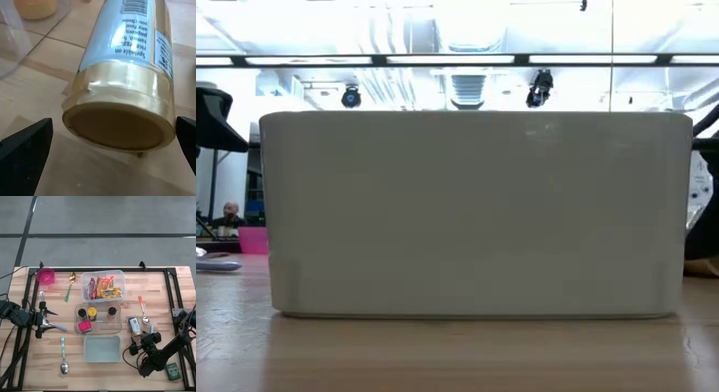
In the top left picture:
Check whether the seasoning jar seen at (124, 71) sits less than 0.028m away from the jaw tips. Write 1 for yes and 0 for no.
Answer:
0
